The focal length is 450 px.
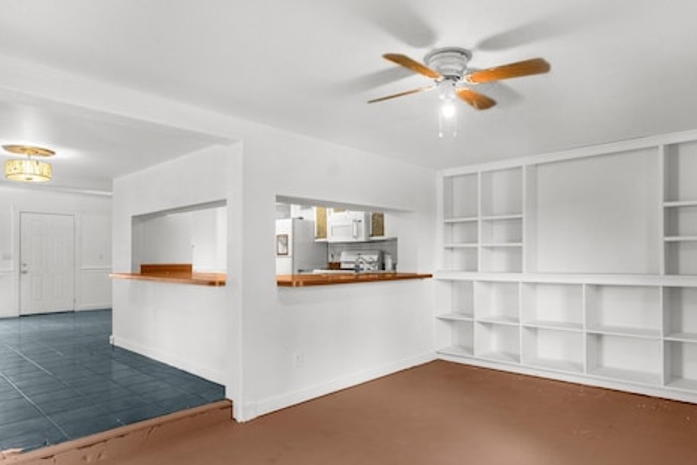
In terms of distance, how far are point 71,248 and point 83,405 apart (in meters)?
6.56

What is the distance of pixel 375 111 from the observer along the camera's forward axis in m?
3.40

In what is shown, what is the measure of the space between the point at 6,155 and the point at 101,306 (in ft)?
17.6

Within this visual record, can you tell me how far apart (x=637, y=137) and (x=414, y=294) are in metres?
2.71

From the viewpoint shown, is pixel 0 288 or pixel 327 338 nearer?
pixel 327 338

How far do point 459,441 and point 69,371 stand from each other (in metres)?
3.94

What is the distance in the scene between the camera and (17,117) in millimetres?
3668

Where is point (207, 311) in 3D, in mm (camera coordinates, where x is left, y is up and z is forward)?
(1364, -774, 4522)

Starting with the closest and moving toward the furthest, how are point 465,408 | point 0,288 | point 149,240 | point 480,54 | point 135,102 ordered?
1. point 480,54
2. point 135,102
3. point 465,408
4. point 149,240
5. point 0,288

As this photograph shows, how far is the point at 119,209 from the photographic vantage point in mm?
6119

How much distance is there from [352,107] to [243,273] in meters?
1.51

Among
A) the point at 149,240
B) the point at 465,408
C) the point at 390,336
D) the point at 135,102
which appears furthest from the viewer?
the point at 149,240

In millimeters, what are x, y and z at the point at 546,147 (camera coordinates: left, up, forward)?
(-1983, 843, 4418)

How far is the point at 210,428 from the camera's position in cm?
339

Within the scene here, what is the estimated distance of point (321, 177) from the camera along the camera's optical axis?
13.7 ft

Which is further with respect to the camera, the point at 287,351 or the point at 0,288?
the point at 0,288

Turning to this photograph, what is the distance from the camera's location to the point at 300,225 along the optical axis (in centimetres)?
807

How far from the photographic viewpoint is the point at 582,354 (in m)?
4.52

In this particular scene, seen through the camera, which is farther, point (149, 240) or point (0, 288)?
point (0, 288)

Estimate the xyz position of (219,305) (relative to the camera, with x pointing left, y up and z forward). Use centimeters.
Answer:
(122, -70, 441)

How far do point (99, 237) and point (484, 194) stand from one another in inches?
312

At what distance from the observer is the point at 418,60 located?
2.47 metres

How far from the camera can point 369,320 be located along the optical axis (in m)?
4.60
